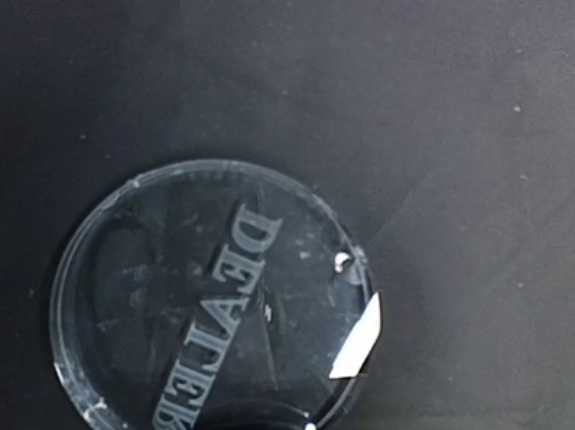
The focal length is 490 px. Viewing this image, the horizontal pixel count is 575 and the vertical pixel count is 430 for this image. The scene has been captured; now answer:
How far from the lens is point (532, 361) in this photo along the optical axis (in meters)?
0.103

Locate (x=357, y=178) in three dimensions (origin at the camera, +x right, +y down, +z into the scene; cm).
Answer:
(1.4, -0.7, 9.7)

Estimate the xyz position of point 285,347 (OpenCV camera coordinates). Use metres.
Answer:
(0.000, 0.025, 0.091)

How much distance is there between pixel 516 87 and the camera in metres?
0.104

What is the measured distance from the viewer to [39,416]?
86mm

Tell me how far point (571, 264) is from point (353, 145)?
61 mm

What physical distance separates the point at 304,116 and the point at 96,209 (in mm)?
44

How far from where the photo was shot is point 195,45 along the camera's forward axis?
0.093 metres

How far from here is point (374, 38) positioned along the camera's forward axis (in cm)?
9.9

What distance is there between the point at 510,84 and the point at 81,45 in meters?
0.093

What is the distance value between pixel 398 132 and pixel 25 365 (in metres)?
0.089

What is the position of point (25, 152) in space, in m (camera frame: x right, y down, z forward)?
(-0.051, -0.013, 0.087)

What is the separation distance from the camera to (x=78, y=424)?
87 mm

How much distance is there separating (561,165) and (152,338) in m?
0.099

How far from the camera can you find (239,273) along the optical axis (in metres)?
0.090

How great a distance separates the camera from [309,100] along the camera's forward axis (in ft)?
0.315

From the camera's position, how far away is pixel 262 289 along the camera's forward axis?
0.090 meters
